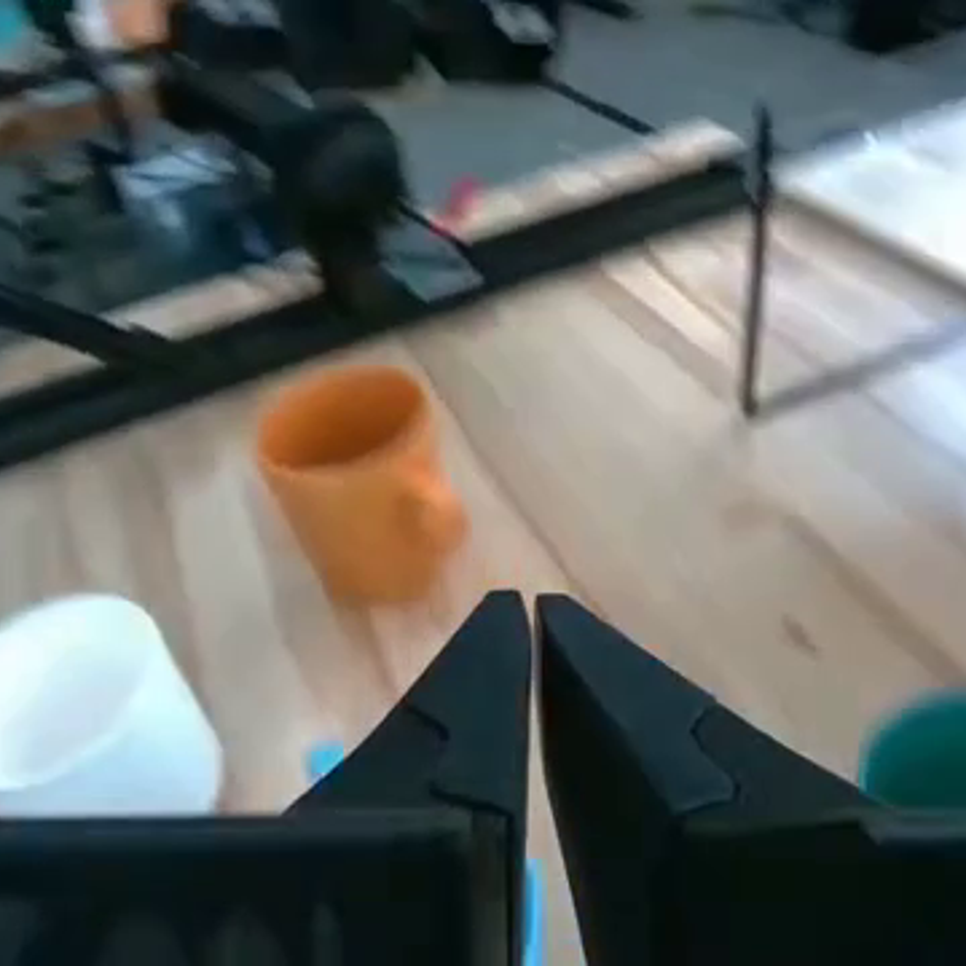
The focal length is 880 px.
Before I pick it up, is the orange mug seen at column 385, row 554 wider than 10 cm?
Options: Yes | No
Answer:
No
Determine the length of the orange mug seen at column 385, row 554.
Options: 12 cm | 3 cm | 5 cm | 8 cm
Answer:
12 cm
